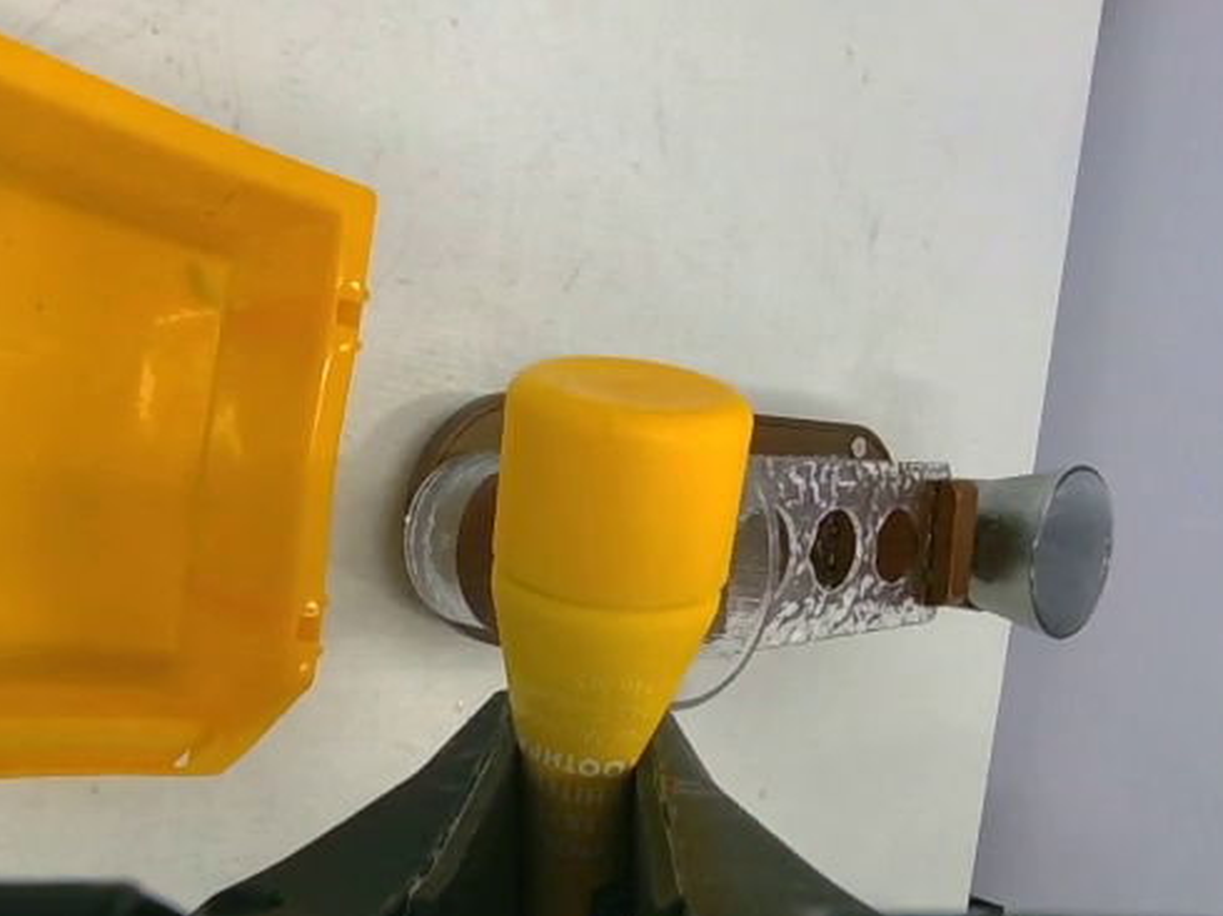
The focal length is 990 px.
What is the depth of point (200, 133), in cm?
23.4
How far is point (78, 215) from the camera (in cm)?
28.2
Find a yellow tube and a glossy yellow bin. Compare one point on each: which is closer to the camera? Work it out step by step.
Yellow tube: at (622, 480), depth: about 10.2 cm
Glossy yellow bin: at (96, 300), depth: about 29.2 cm
Depths: 10.2 < 29.2
Closer: yellow tube
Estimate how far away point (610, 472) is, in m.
0.10
